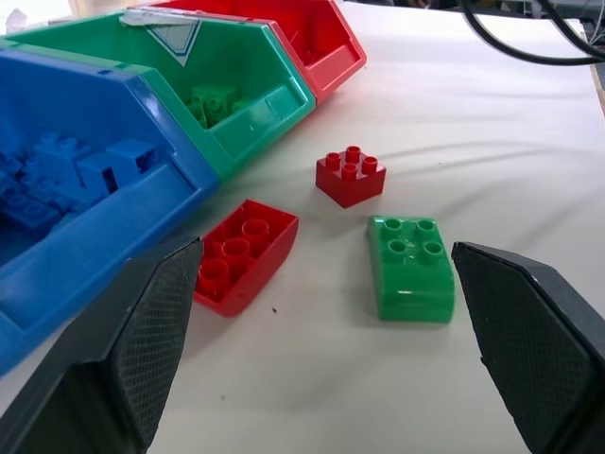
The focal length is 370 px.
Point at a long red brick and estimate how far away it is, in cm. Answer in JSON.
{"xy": [237, 255], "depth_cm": 17.1}
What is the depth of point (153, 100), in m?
0.179
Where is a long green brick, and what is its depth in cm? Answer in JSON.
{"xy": [410, 267], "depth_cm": 16.2}
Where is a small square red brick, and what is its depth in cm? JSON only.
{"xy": [351, 178], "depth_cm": 21.8}
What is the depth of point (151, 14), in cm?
27.8
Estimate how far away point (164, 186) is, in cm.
17.4
